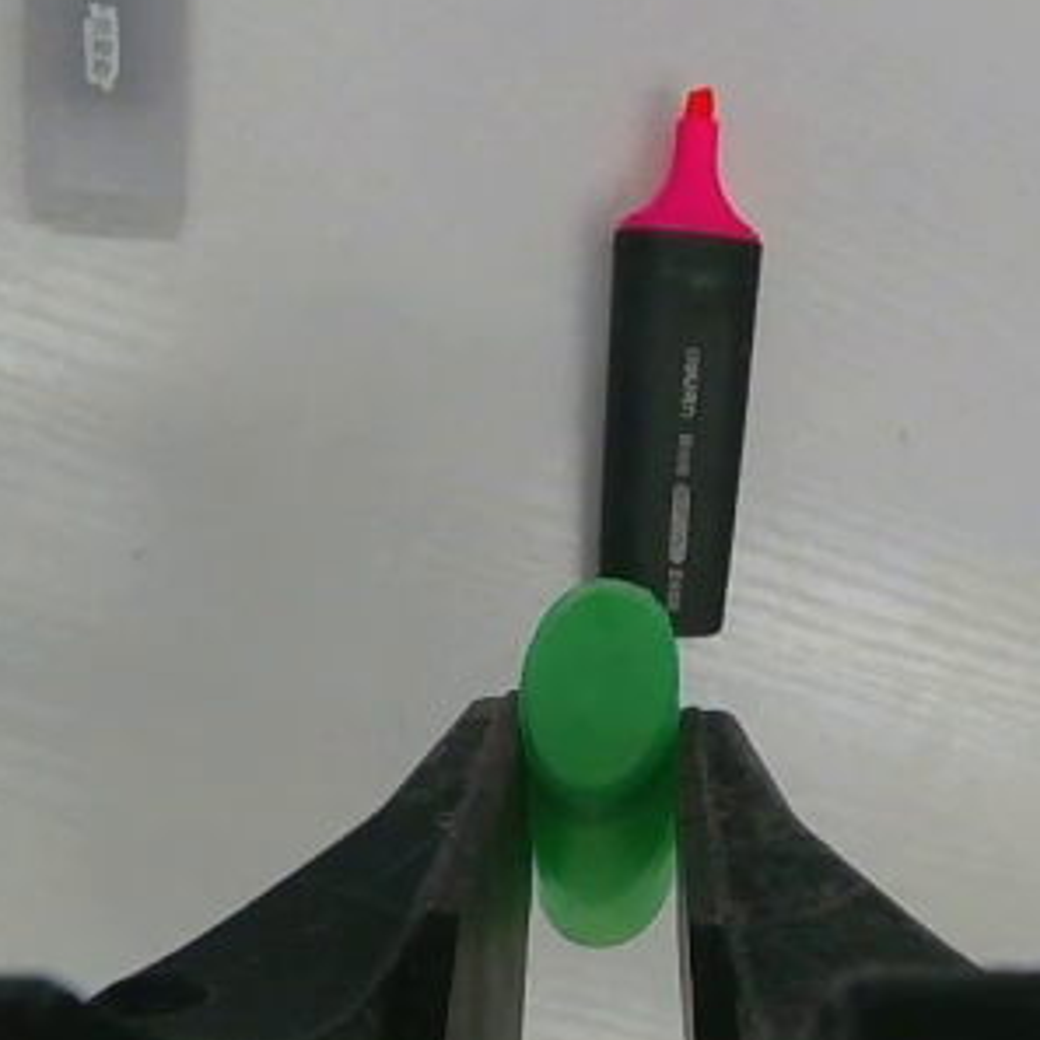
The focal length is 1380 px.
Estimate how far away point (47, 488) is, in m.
0.23
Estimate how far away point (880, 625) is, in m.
0.28
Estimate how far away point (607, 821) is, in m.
0.13
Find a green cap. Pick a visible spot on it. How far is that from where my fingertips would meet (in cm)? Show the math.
Where the fingertips would meet: at (607, 729), depth ≈ 14.9 cm
Green cap: at (600, 684), depth ≈ 13.3 cm
Ahead = object depth − fingertip depth = 13.3 − 14.9 = -1.6 cm
Right of the fingertips ≈ 0.0 cm
Down from the fingertips ≈ -0.6 cm
Straight-line distance = √(ahead² + right² + down²) = √((-1.6)² + 0.0² + (-0.6)²) = 1.7 cm
